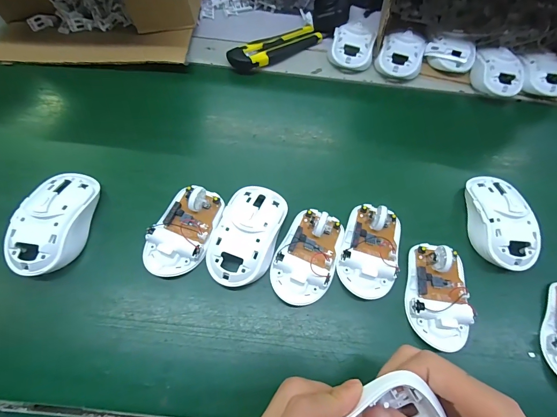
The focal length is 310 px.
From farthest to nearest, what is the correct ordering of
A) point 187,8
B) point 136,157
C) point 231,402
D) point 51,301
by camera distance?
point 187,8
point 136,157
point 51,301
point 231,402

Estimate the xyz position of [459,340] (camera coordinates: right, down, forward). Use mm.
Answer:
(163, 119, 277)

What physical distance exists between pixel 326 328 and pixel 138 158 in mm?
272

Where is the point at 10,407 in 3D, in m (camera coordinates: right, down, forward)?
(-0.212, 0.158, 0.250)

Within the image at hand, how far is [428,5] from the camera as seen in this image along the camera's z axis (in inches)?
18.51

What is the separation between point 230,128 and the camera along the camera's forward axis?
377 mm

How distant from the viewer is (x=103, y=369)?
0.863 feet

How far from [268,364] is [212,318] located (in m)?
0.064

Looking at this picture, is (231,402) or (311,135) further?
(311,135)

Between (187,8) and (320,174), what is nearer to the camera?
(320,174)

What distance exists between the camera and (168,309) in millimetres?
285

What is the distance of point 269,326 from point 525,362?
234 mm

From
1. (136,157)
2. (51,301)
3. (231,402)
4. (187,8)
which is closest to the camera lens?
(231,402)

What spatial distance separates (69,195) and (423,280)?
0.348 m

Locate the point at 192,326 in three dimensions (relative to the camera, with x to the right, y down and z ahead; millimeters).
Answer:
(-77, 106, 279)

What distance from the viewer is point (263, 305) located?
289 millimetres

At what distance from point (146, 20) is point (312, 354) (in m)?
0.437

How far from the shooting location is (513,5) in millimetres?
464

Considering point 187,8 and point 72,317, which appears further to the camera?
point 187,8

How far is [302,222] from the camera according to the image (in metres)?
0.319

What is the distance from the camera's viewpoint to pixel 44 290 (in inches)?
11.28

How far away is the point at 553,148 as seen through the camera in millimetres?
477

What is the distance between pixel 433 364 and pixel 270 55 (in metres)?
0.393
